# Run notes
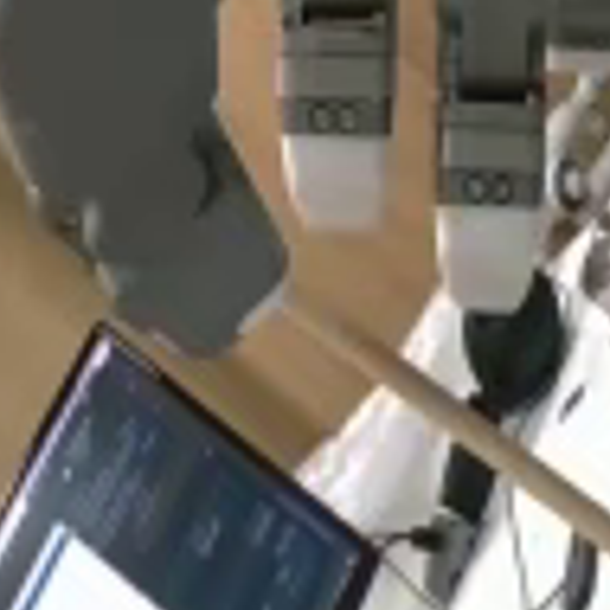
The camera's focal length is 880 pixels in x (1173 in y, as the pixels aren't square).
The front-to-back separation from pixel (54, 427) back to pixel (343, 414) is 154 centimetres.
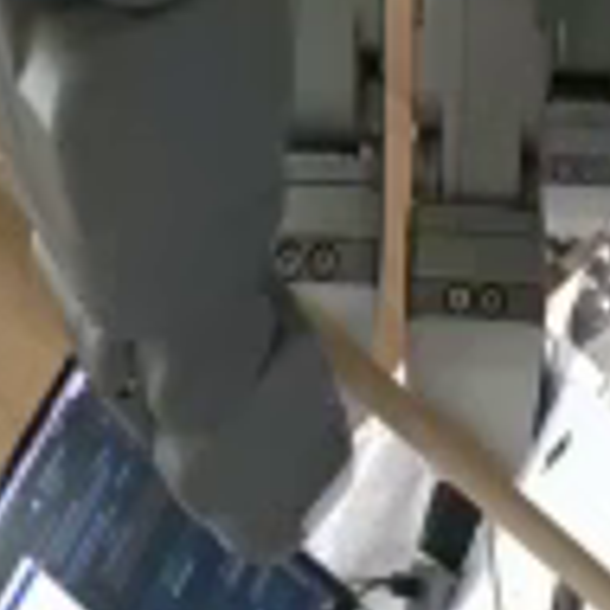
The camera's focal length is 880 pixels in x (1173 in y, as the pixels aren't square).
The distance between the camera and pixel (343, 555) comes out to 91 centimetres.
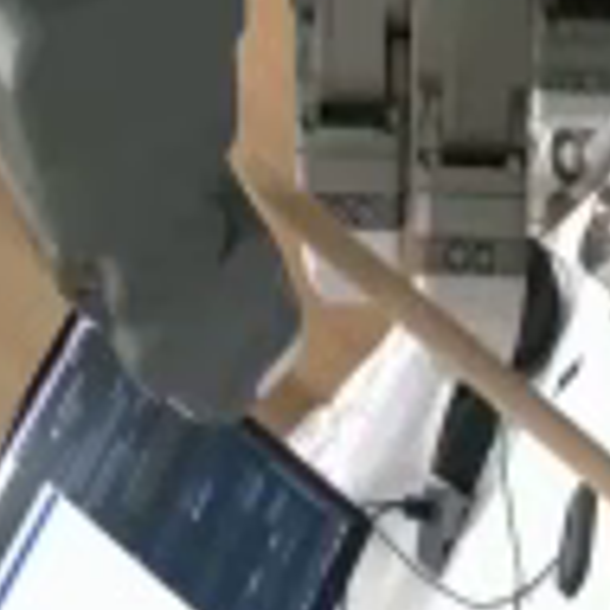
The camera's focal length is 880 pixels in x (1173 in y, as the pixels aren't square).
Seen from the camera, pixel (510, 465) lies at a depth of 81 centimetres.
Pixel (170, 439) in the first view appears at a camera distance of 88 centimetres.
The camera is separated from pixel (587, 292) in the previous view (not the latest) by 70 centimetres.
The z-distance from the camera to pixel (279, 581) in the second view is 83 centimetres.
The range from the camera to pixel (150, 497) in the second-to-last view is 86 centimetres.
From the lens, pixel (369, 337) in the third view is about 244 centimetres away.
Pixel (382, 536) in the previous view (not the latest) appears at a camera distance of 93 centimetres.
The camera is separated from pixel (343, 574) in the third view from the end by 84 centimetres.
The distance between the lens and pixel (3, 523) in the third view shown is 86 centimetres.
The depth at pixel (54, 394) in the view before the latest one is 88 centimetres.
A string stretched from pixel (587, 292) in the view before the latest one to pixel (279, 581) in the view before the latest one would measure 34 centimetres.
